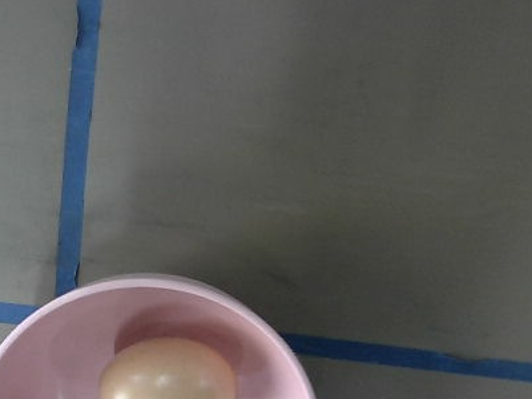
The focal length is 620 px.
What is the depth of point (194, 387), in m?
0.25
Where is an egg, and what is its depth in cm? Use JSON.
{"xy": [166, 389], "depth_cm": 25.1}
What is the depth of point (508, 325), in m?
0.28
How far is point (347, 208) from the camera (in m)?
0.27
